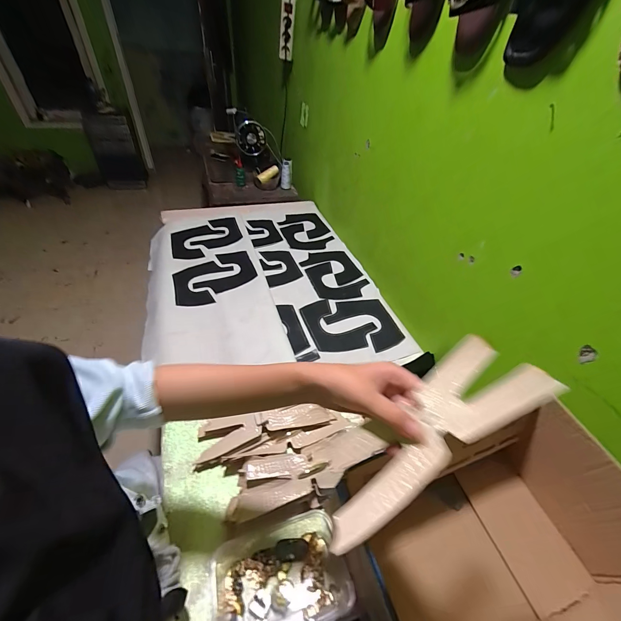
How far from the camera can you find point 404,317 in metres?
0.82

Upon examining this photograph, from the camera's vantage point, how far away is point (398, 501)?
0.22 metres

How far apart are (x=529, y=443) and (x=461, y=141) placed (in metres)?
0.55

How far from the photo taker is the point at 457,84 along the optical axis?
533 mm

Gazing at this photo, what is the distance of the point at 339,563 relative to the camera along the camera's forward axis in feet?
1.37

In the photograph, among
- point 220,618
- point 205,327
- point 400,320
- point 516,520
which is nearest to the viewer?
point 220,618

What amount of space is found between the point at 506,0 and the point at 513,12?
0.081 feet

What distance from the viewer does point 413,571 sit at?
1.366 ft

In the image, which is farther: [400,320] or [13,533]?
[400,320]

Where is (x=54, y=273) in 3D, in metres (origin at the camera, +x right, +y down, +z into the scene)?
(-1.825, -0.263, 2.053)

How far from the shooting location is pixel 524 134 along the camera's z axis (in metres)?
0.43

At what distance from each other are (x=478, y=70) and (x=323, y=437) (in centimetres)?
69.8

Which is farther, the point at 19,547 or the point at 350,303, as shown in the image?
the point at 350,303

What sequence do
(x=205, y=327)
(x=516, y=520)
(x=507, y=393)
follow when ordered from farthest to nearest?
(x=205, y=327) > (x=516, y=520) > (x=507, y=393)

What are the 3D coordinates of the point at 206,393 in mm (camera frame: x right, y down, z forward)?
(-113, 90, 313)

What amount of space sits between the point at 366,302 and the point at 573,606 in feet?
2.17

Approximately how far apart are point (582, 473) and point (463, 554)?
0.21 metres

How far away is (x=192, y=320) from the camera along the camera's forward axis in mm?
748

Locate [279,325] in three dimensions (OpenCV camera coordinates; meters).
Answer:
(-0.080, 0.040, 0.750)

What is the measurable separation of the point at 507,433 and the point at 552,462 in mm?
79

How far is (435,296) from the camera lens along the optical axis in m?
0.70

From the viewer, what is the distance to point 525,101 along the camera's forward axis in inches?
16.59

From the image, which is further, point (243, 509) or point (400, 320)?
point (400, 320)
